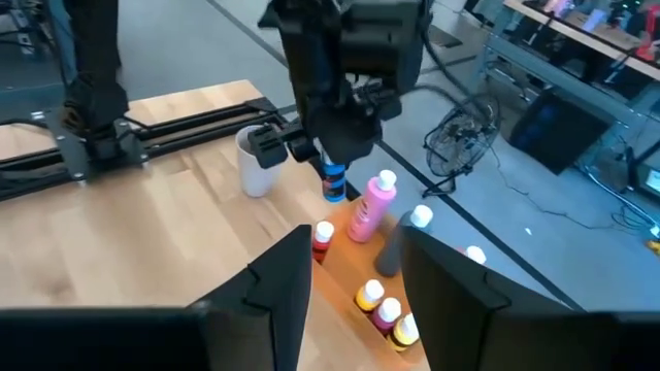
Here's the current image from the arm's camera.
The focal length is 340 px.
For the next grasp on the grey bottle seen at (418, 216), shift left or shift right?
I'd say right.
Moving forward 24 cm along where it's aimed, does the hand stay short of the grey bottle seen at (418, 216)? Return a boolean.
True
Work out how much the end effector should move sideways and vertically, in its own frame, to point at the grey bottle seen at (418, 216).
Move 12.4 cm to the right and 16.9 cm down.
